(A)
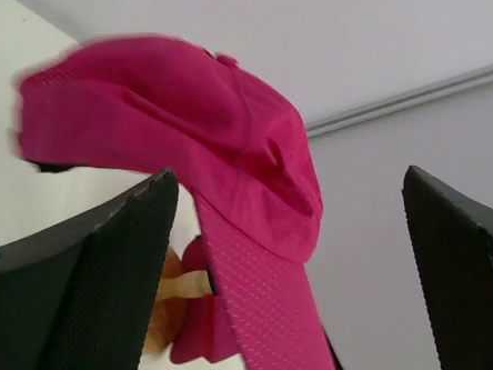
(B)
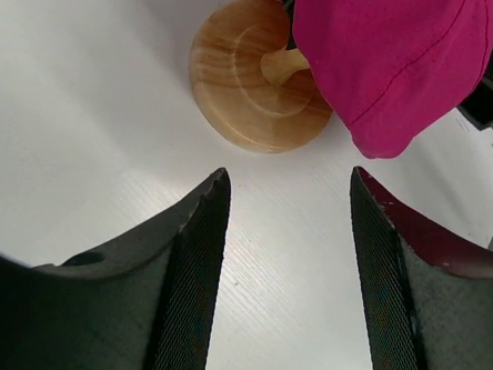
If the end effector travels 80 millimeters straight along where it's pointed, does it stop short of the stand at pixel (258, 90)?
Yes.
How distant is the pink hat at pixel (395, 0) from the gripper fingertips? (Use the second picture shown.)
roughly 124 millimeters
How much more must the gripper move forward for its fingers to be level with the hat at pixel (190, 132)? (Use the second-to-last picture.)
Approximately 47 millimeters.
